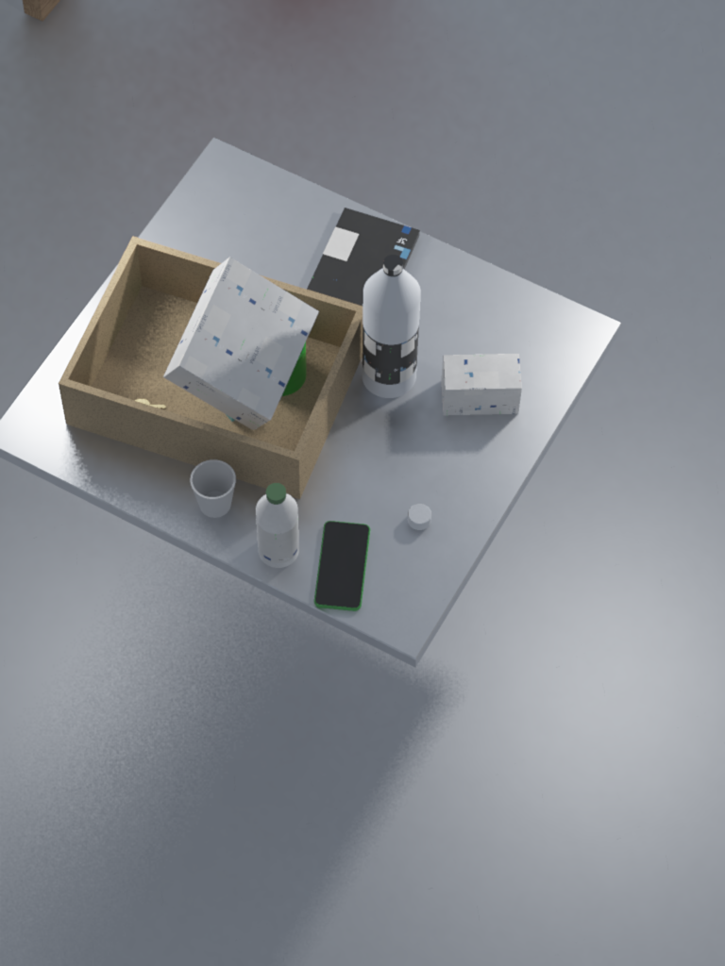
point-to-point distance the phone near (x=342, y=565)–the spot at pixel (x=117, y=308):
1.9 ft
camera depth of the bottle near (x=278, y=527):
11.5 ft
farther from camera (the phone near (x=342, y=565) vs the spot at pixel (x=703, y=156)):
the spot at pixel (x=703, y=156)
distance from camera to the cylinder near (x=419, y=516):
12.0 ft
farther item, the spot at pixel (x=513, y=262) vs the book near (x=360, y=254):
the spot at pixel (x=513, y=262)
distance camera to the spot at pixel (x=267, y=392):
11.8 ft
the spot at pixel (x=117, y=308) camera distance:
12.4 ft
